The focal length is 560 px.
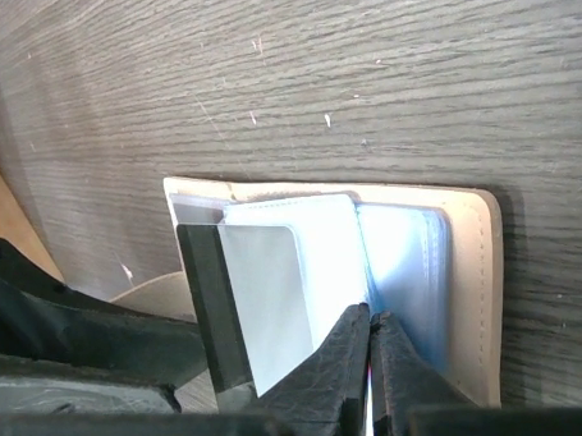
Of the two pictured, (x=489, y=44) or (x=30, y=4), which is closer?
(x=489, y=44)

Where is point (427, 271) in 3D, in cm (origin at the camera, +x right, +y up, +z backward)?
(3.2, -1.2, -12.4)

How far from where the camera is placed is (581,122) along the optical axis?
93 millimetres

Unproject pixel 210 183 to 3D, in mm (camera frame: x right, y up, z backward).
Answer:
(-27, 12, -202)

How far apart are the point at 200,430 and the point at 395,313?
10.4cm

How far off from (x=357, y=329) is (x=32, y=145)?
31.1 centimetres

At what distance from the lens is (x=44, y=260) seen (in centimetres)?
42.9

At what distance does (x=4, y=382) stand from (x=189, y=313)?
6.5 centimetres

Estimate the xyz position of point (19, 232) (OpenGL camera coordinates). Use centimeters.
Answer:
(-19.4, -1.2, -43.9)

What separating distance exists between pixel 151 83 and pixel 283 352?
114 millimetres

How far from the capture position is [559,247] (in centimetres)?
10.3

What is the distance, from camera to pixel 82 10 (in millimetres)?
252

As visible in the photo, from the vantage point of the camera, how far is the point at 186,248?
0.189 metres

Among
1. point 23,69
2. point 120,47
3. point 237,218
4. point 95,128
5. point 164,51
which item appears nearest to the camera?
point 237,218

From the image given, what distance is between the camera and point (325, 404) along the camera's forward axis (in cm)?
8.1

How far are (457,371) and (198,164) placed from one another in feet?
0.412

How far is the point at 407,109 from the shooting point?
125 millimetres

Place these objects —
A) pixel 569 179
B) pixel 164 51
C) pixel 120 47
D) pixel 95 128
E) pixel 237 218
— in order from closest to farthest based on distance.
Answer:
1. pixel 569 179
2. pixel 237 218
3. pixel 164 51
4. pixel 120 47
5. pixel 95 128

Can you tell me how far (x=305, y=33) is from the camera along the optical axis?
146 millimetres

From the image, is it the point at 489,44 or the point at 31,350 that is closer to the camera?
the point at 489,44

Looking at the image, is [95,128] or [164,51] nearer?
[164,51]

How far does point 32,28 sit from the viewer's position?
12.05 inches
